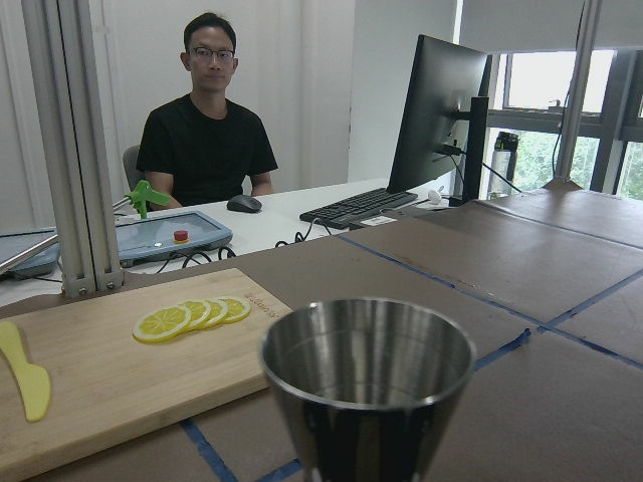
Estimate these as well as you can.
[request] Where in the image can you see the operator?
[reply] (207, 132)
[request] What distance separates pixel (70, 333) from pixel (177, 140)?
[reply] Around 1.30 metres.
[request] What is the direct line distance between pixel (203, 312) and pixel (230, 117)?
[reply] Around 1.41 metres.
